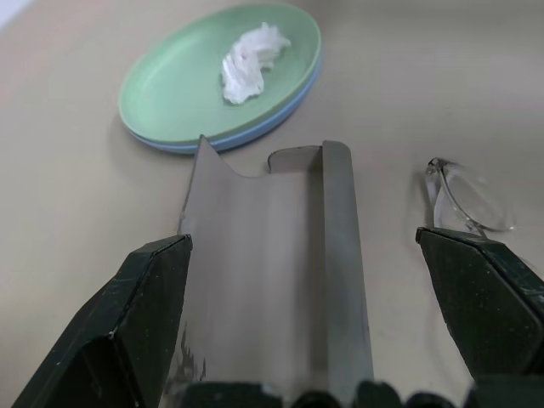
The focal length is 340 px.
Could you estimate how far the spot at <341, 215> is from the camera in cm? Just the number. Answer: 21
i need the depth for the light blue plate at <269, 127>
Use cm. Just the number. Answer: 27
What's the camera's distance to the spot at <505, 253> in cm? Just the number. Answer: 7
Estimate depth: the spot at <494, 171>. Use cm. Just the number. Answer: 22
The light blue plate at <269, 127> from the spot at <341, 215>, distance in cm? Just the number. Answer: 11
